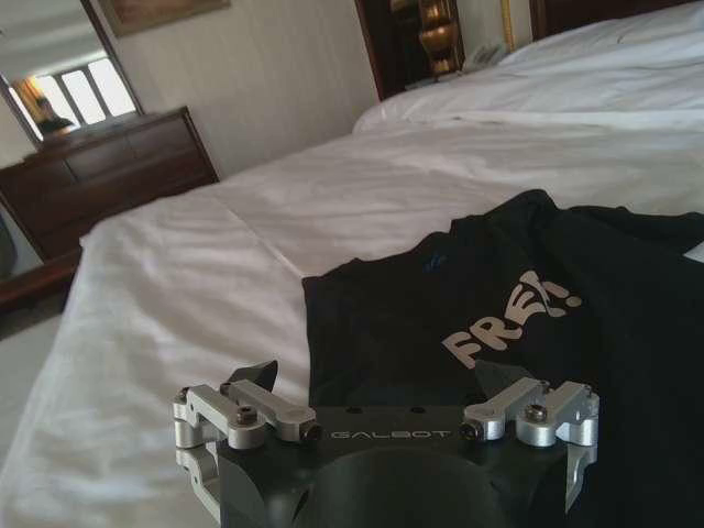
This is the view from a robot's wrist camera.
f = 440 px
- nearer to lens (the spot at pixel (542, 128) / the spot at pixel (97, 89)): spot at pixel (542, 128)
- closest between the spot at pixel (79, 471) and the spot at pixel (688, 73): spot at pixel (79, 471)
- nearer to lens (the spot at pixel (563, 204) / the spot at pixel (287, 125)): spot at pixel (563, 204)
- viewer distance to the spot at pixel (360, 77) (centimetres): 360.8
